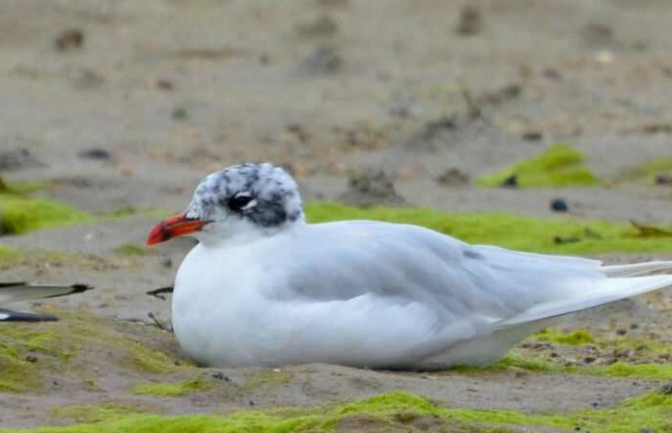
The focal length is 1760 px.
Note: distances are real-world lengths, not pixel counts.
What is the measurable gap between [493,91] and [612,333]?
8405mm

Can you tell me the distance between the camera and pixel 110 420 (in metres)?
5.24

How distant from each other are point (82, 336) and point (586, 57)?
12141 mm

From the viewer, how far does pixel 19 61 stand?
16.0m

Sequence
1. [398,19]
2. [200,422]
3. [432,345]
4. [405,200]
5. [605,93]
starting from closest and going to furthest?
[200,422]
[432,345]
[405,200]
[605,93]
[398,19]

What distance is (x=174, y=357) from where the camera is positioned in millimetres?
6506

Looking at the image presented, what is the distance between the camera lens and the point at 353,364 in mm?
6305

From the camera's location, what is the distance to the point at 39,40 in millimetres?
17037

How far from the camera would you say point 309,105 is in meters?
15.0

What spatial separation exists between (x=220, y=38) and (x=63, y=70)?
261 centimetres

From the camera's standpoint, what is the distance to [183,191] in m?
11.3

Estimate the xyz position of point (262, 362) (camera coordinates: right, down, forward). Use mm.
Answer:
(-261, 515, 6212)

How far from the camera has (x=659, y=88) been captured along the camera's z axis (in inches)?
647

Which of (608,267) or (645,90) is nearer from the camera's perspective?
(608,267)

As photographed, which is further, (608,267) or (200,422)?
(608,267)

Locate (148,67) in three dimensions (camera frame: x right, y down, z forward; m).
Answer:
(-1.74, -1.37, 16.31)

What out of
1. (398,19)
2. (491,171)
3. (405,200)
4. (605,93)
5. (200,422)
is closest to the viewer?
(200,422)

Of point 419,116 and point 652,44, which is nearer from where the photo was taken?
point 419,116

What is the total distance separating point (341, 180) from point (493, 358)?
5467mm

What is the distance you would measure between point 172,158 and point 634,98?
5.12 metres

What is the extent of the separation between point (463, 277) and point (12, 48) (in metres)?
10.8

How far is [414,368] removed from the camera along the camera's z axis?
257 inches

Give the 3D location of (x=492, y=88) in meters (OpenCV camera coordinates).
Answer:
(1.44, -1.18, 16.17)
